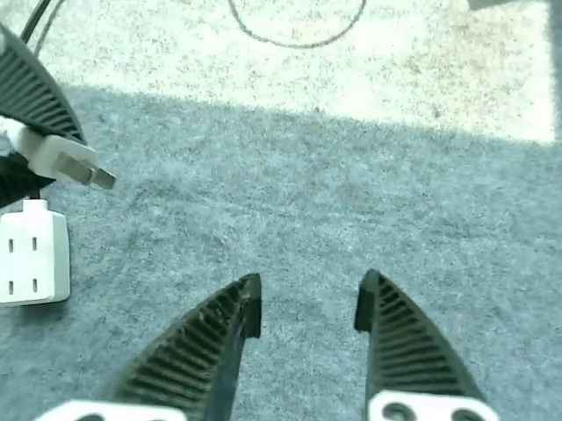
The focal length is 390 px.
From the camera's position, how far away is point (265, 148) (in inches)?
9.56

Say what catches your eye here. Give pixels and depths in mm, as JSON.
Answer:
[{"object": "white outlet block", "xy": [31, 258], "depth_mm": 207}, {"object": "sunlit carpet", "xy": [298, 26], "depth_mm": 262}]

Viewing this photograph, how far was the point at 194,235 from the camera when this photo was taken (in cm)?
23.1

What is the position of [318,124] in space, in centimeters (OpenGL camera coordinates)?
(1.6, 5.4, -24.6)

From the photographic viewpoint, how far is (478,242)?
229 mm

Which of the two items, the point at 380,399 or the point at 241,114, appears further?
the point at 241,114

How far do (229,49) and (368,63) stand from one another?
0.297 ft

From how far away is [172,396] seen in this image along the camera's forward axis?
73 millimetres

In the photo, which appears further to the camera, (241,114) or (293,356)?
(241,114)

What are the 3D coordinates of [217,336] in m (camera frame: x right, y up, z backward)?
(-0.017, -0.028, -0.088)

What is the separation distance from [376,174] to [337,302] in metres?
0.080

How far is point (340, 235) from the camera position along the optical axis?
0.757 ft

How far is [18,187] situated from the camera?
0.130m

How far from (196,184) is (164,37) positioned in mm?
105

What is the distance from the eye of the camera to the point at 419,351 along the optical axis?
0.312ft

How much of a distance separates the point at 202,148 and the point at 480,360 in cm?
19.9

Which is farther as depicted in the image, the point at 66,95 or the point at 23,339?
the point at 66,95

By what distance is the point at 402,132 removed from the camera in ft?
0.803
